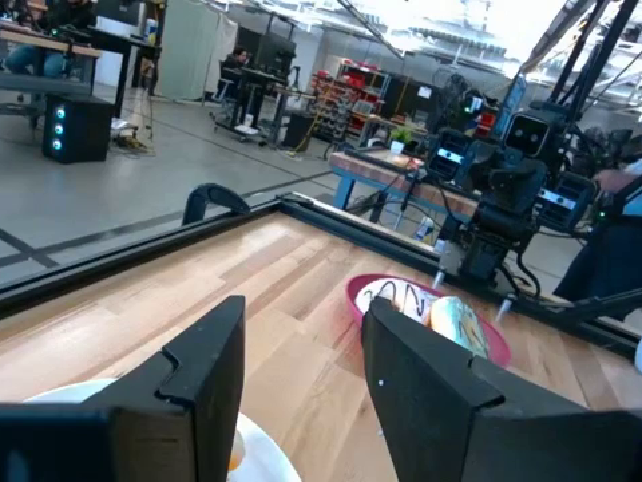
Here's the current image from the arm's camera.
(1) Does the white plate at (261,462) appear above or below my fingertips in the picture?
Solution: In the picture, the white plate at (261,462) is below the fingertips.
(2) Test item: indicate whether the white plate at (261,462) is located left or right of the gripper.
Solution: Horizontally, the white plate at (261,462) is offset from the gripper to the left.
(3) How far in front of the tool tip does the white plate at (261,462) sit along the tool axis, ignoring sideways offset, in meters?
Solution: Along the gripper's pointing direction, the white plate at (261,462) lies ahead of the fingertips by 0.116 m.
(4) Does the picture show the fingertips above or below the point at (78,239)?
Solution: In the picture, the fingertips are below the point at (78,239).
